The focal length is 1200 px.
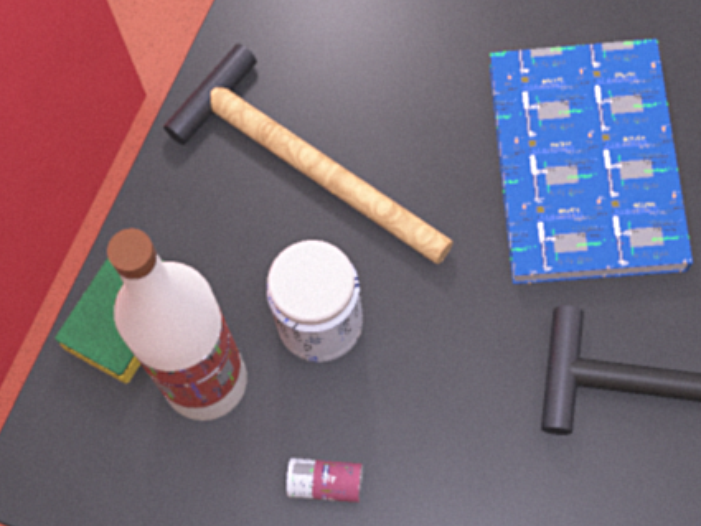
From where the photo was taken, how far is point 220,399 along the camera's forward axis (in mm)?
1016

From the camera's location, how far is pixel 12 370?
70.90 inches

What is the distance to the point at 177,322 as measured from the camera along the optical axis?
863 mm

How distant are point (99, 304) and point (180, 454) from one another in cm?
15.4

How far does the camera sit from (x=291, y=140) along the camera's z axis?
1126mm

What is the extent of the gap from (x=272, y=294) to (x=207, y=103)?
10.05 inches

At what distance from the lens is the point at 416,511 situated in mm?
1014

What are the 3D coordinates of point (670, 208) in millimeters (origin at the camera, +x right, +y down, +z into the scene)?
(286, -48, 1085)

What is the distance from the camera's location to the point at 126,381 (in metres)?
1.065

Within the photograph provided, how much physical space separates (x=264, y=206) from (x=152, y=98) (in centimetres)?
89.8

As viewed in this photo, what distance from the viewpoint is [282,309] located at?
975 mm

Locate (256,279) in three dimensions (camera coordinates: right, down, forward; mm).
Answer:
(-87, 15, 1102)

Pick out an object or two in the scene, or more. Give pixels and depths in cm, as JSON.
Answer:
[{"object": "battery", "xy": [324, 480], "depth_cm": 99.5}, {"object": "book", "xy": [588, 162], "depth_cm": 110.6}, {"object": "jar", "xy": [315, 300], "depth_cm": 97.6}, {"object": "hammer", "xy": [691, 386], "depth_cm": 101.8}]

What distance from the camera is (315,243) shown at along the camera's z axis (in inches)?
39.18

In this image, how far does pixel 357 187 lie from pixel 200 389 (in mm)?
253
